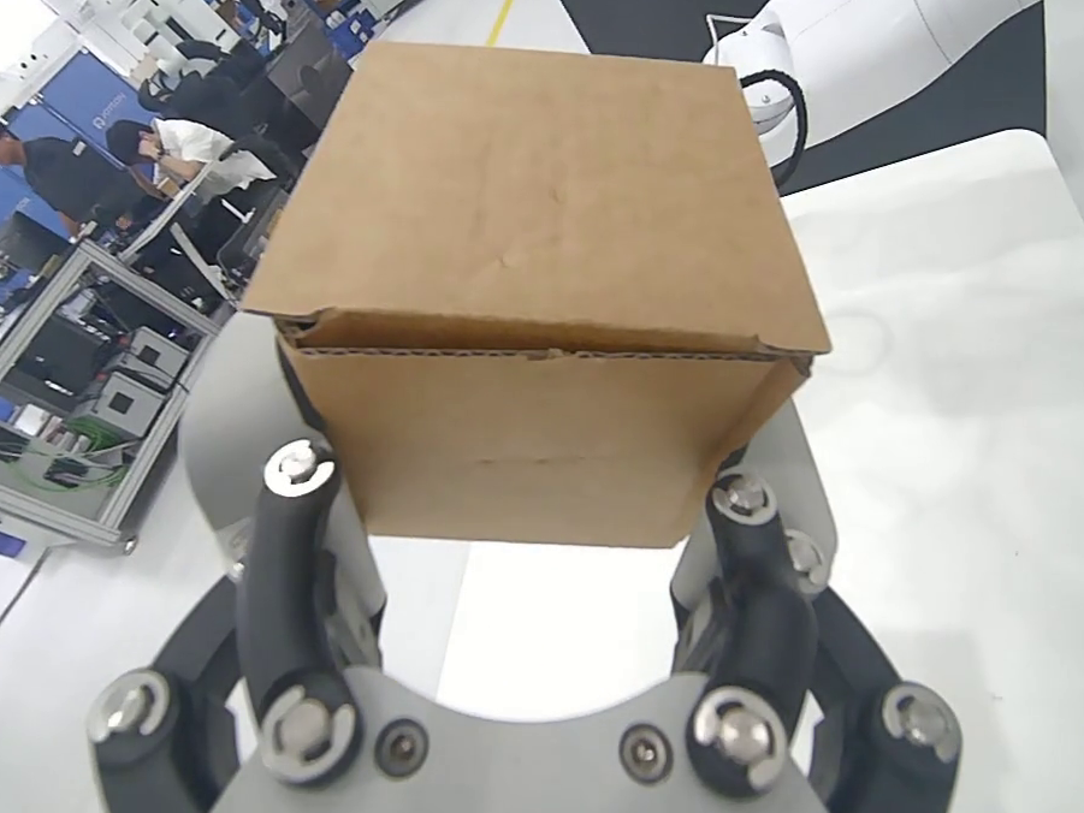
breadth of the brown cardboard carton at (533, 282) (inches): 3.2
depth reading for the brown cardboard carton at (533, 282) (inches): 3.3
